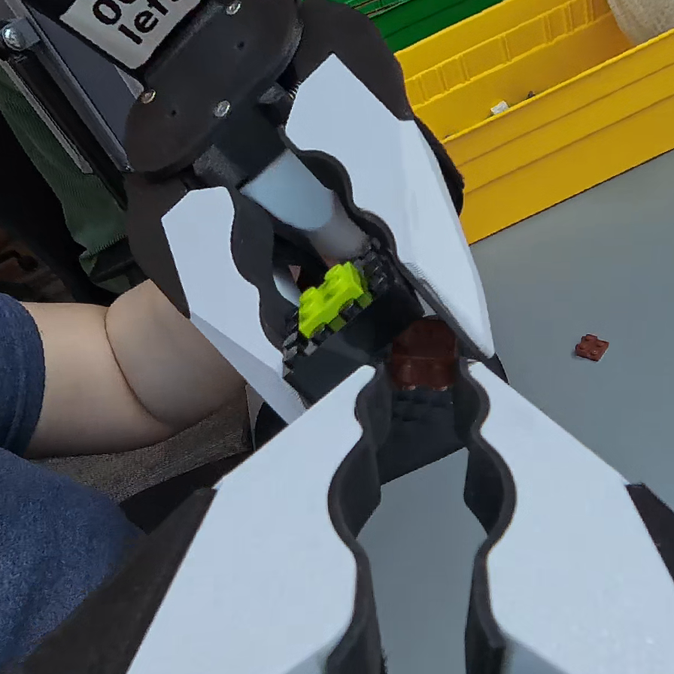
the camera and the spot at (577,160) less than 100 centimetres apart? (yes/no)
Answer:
Yes
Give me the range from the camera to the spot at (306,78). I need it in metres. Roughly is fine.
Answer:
0.19 metres
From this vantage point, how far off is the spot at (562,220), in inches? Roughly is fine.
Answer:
20 inches
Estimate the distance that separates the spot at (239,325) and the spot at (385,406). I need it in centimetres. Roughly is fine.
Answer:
5 centimetres
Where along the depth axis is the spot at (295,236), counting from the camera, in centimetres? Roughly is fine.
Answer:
22 centimetres
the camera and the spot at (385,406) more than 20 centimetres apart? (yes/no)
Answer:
No
